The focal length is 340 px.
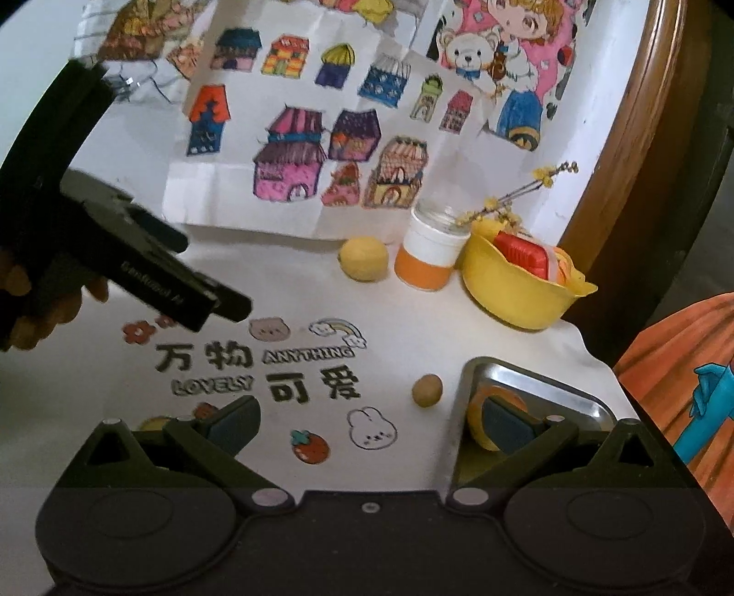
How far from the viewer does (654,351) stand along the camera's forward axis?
1.752 feet

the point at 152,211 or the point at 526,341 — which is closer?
the point at 152,211

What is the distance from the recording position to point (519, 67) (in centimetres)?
35.2

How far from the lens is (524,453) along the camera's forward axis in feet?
0.227

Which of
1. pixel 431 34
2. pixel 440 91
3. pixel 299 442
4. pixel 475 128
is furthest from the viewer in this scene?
pixel 475 128

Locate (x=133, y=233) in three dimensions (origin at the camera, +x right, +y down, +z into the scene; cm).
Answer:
(-11.4, -4.0, 13.2)

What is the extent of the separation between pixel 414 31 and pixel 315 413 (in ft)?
1.338

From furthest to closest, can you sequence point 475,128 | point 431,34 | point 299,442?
point 475,128 > point 431,34 > point 299,442

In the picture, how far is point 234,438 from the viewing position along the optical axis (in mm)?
101

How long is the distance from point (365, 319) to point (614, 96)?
561 millimetres

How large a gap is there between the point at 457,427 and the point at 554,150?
1.614ft

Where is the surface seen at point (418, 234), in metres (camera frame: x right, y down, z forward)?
(0.059, -0.102, 0.417)

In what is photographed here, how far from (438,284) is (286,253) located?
8.06 inches

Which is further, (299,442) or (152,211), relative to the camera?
(152,211)

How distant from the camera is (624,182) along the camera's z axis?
1.322 feet

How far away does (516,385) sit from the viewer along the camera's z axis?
0.347 m

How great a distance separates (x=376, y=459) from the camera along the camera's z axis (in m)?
0.237

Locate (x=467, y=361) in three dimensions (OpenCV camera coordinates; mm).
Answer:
(108, 50, 368)

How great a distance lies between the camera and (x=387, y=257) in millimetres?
417

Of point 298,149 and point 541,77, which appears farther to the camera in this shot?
point 541,77

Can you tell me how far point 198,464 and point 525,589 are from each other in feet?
0.219

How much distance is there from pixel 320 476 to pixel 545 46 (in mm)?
594

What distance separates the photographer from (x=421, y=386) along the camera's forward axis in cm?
28.8
